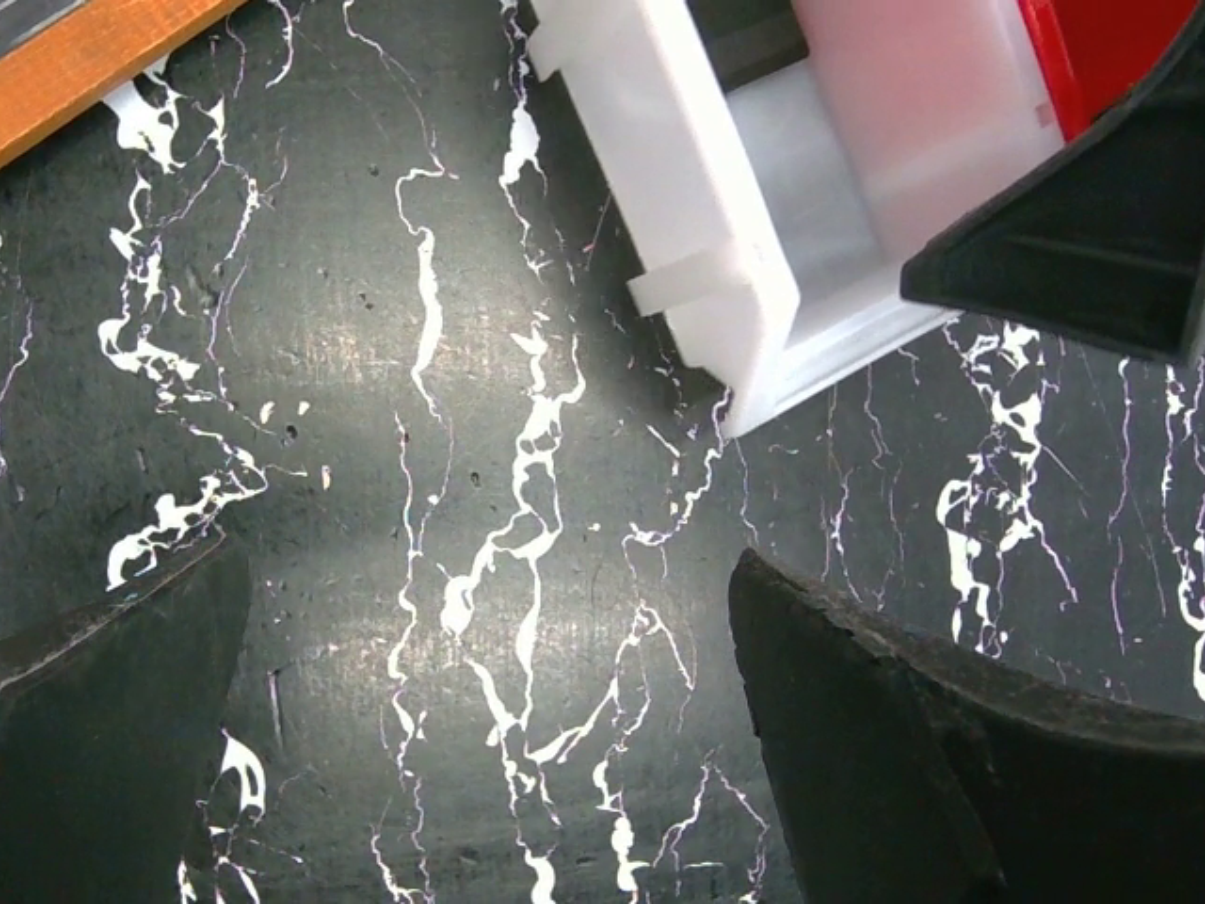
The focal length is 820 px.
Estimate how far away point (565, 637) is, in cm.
29.6
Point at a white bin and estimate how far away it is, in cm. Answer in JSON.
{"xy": [789, 183], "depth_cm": 31.1}
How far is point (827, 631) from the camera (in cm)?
10.4
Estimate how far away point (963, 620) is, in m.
0.345
